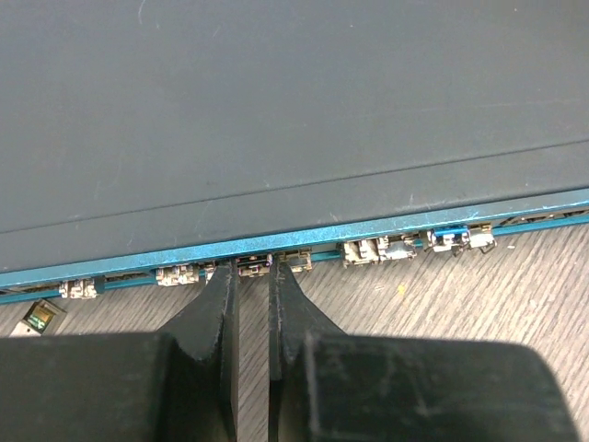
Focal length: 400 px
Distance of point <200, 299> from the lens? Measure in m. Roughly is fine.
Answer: 0.10 m
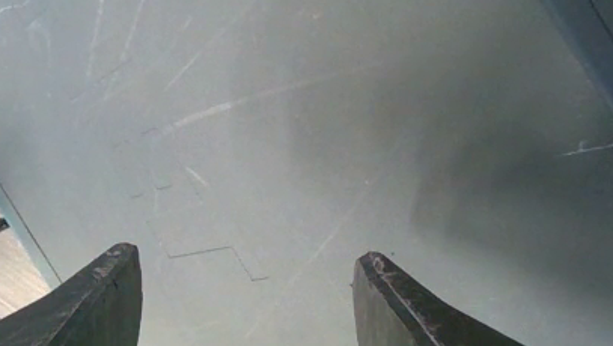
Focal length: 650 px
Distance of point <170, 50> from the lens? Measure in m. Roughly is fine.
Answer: 0.19 m
